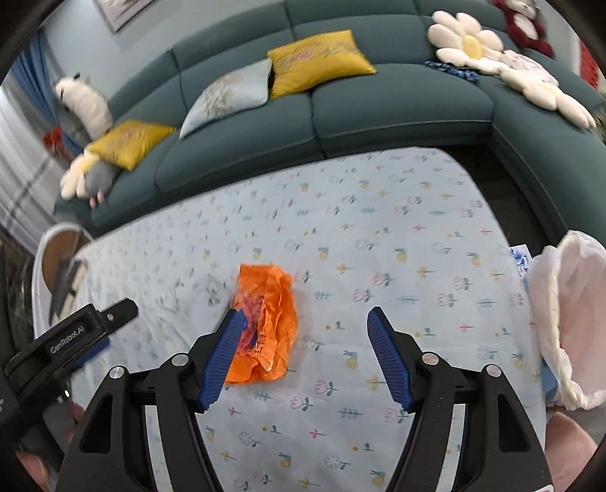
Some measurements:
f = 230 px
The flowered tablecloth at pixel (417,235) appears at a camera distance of 273 millimeters.
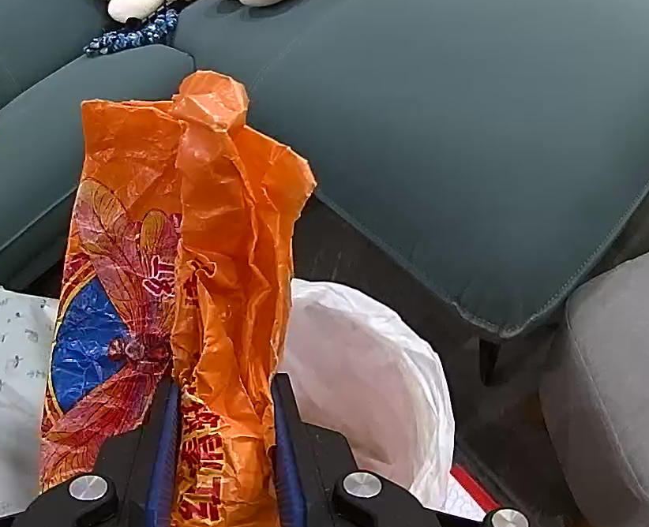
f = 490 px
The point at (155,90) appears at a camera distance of 864 millimeters.
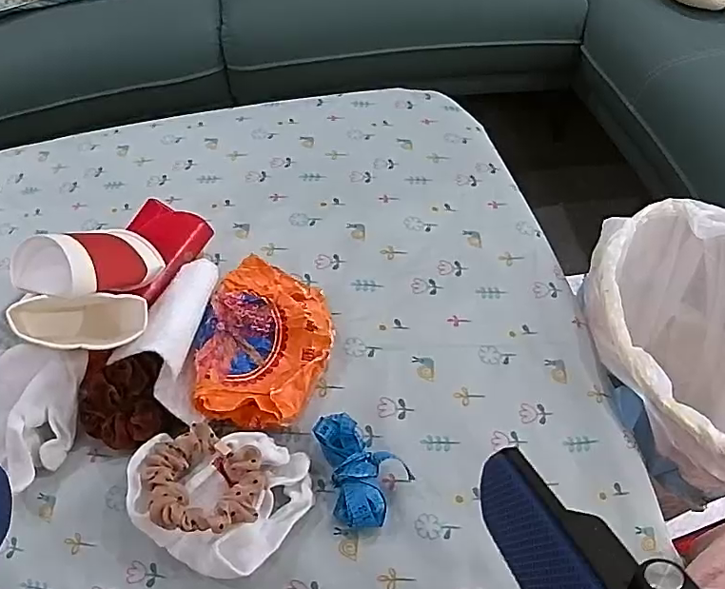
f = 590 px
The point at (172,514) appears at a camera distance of 293 millimeters.
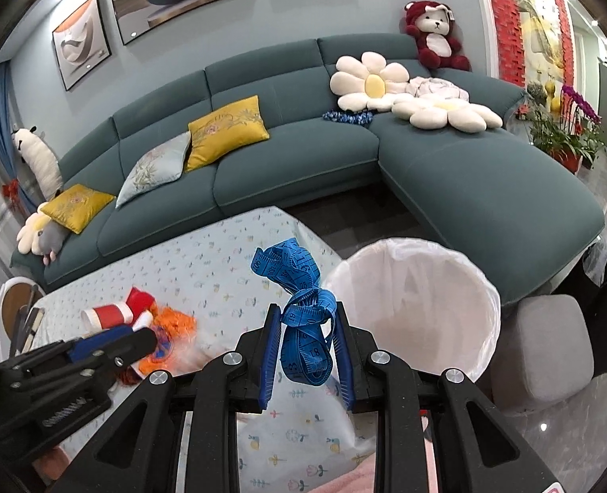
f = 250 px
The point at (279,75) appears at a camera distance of 1207 millimeters.
